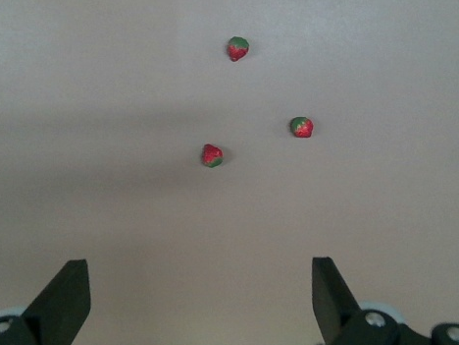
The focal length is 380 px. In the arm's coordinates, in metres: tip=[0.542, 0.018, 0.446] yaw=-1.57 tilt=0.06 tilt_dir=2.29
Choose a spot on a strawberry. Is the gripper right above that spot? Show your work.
Strawberry: at (237, 47)
Going straight down, the gripper lands at: (229, 118)
Offset right in the picture ≈ 0.014 m
Offset up in the picture ≈ 0.111 m
Picture right, in the arm's axes = (cos(yaw), sin(yaw)) = (cos(-1.57), sin(-1.57)) = (0.001, -1.000)
Picture up, in the arm's axes = (-sin(yaw), cos(yaw)) = (1.000, 0.001)
Move = offset right × picture right + offset up × picture up = 0.014 × (0.001, -1.000) + 0.111 × (1.000, 0.001) = (0.111, -0.014) m
Goal = tip + move = (0.542, 0.018) + (0.111, -0.014) = (0.653, 0.004) m
Length of the move = √(0.111² + (-0.014)²) = 0.112 m
Lined up (within 0.02 m)? 0.112 ≥ 0.02, so no
